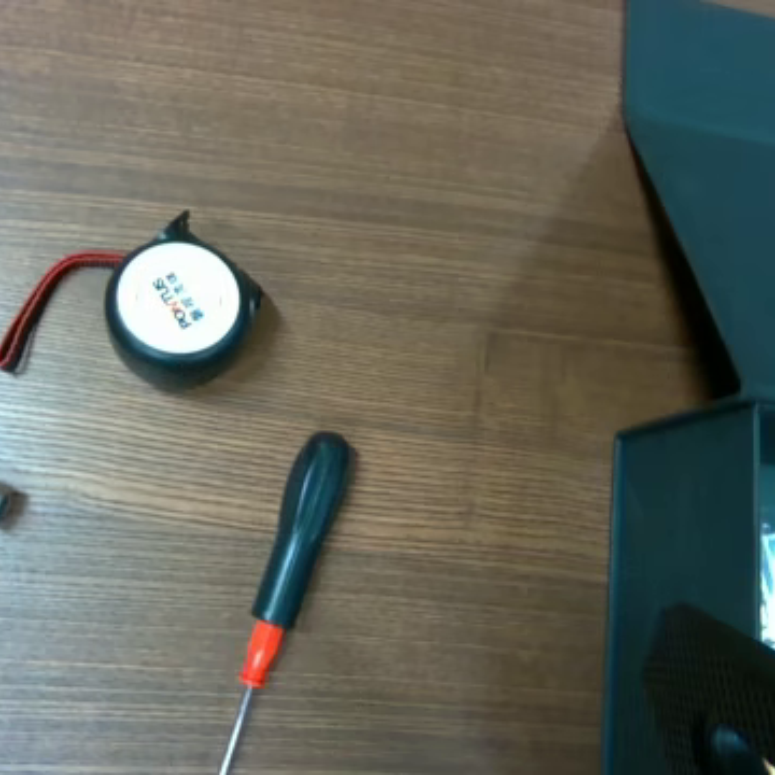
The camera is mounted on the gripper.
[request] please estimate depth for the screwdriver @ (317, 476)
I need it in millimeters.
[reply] It's 269 millimeters away.
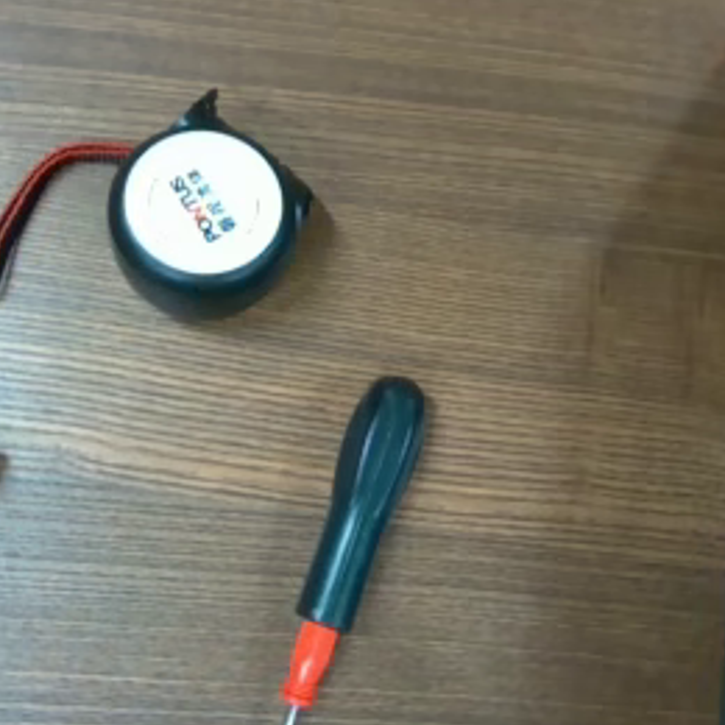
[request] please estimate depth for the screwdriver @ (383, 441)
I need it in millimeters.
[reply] It's 268 millimeters away.
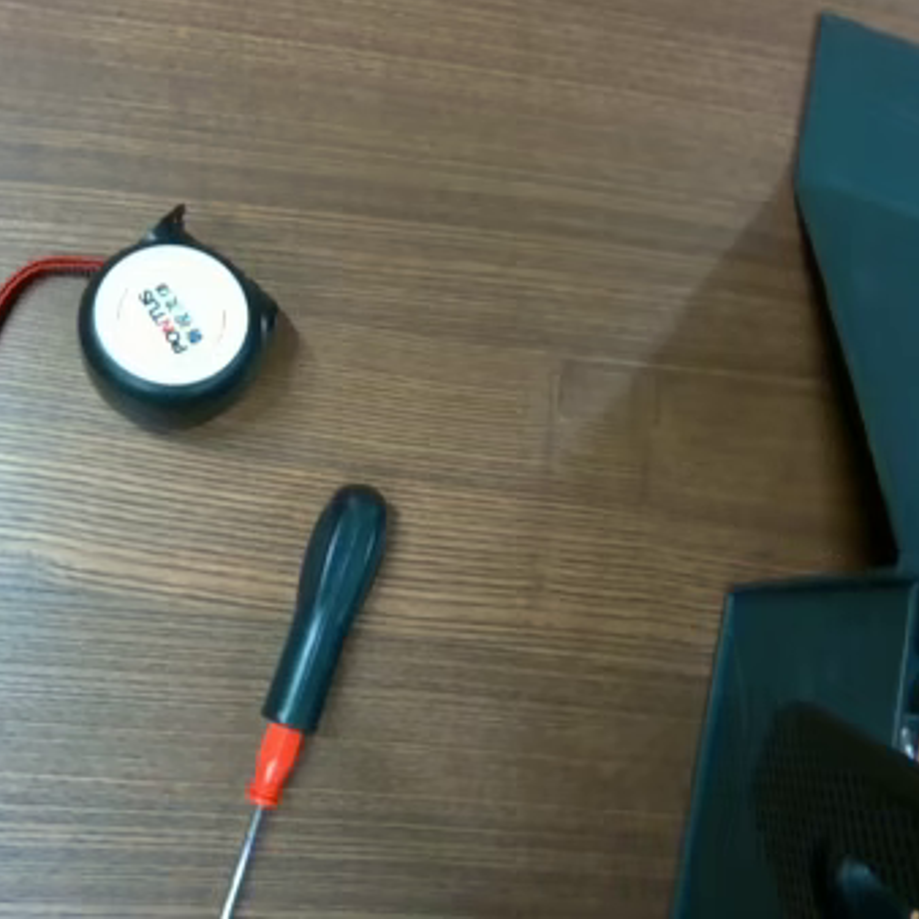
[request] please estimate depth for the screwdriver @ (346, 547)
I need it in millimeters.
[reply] It's 268 millimeters away.
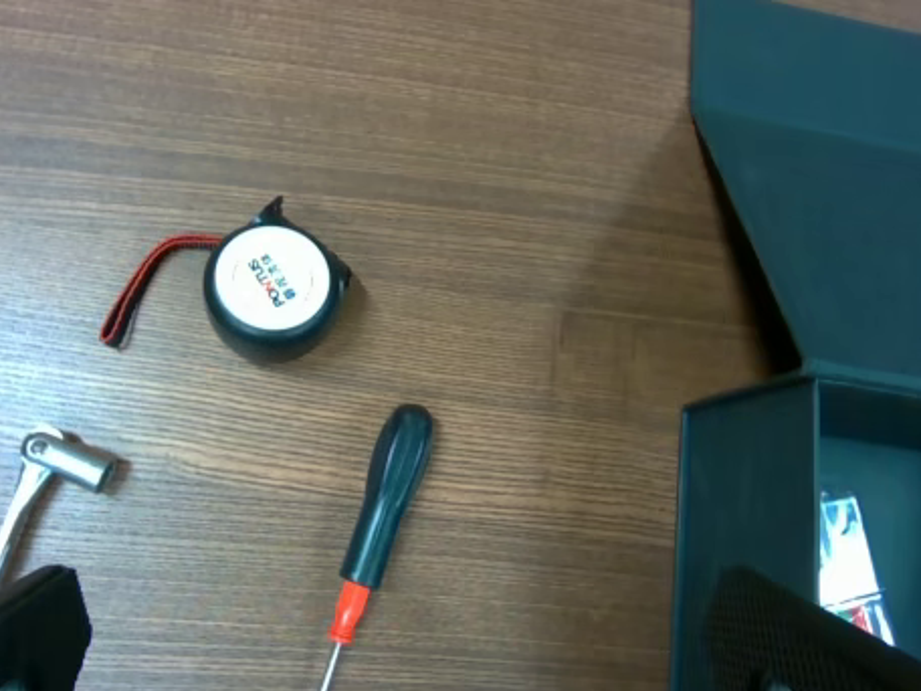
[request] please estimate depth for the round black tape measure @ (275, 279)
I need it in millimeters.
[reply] It's 256 millimeters away.
